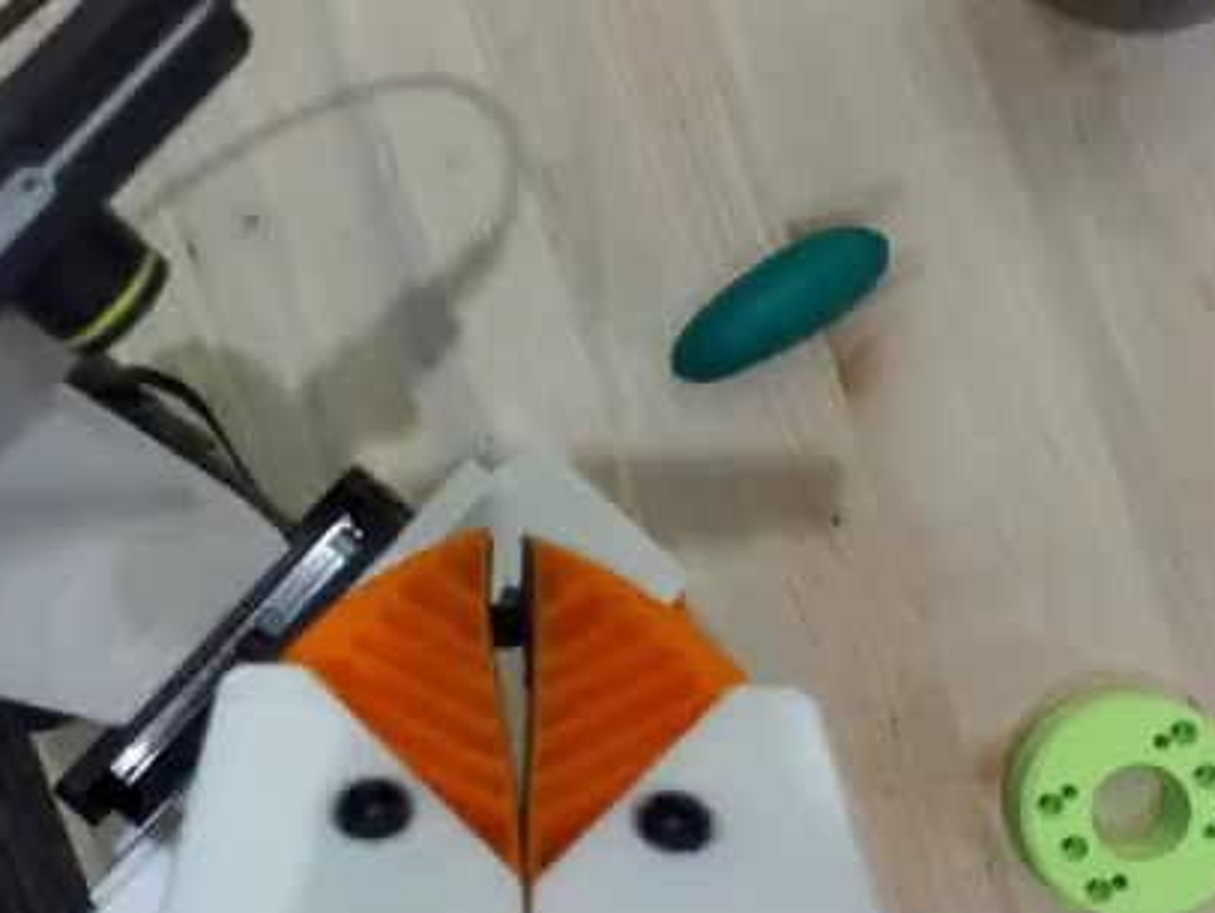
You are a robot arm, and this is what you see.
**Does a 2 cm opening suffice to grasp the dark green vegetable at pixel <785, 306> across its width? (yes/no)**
No.

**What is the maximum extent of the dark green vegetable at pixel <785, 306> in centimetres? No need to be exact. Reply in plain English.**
It's 9 cm long.

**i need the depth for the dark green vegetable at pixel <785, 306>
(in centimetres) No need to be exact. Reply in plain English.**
41 cm from the camera.

